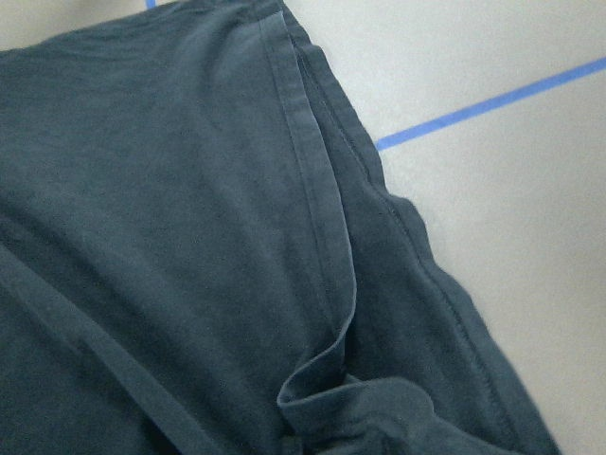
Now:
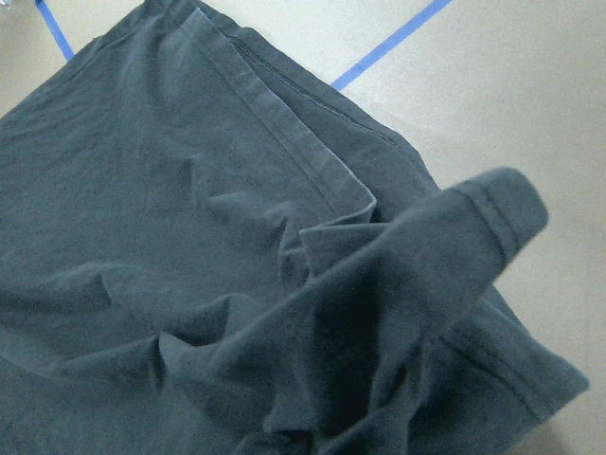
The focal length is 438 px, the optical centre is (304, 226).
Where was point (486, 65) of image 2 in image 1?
[565, 162]
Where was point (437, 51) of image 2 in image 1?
[520, 134]
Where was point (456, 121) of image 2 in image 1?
[523, 205]
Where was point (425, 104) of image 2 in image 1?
[495, 179]
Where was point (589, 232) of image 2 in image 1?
out of view
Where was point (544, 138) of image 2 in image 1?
out of view
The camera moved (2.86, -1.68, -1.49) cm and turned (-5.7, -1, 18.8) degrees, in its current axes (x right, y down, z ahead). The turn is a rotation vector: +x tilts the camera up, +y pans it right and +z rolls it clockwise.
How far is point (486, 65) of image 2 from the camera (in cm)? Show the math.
Same point in image 1: (565, 162)
Lens distortion: small
Without the rotation = (565, 162) rotated by (5.7, 1, -18.8) degrees = (540, 30)
Parallax in x = 540 - 486 = 54 px
Pixels from centre = 540 - 304 = 236 px
Depth = (focal length * move right - pixels from centre * move ahead) / parallax = (438 * 2.86 - 236 * (-1.49)) / 54 = (1252.68 - (-351.64)) / 54 = 1604.32 / 54 = 29.7 cm
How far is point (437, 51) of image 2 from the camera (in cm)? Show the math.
Same point in image 1: (520, 134)
Lens distortion: small
Without the rotation = (520, 134) rotated by (5.7, 1, -18.8) degrees = (487, 17)
Parallax in x = 487 - 437 = 50 px
Pixels from centre = 487 - 304 = 183 px
Depth = (focal length * move right - pixels from centre * move ahead) / parallax = (438 * 2.86 - 183 * (-1.49)) / 50 = (1252.68 - (-272.67)) / 50 = 1525.35 / 50 = 30.5 cm
